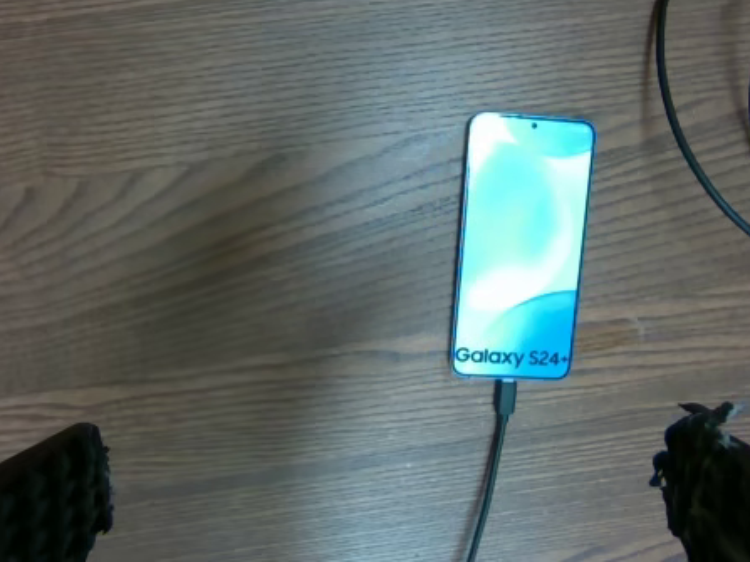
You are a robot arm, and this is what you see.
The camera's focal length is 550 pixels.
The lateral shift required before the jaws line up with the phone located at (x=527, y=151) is 0.092 m right.
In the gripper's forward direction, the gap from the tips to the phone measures 0.244 m.
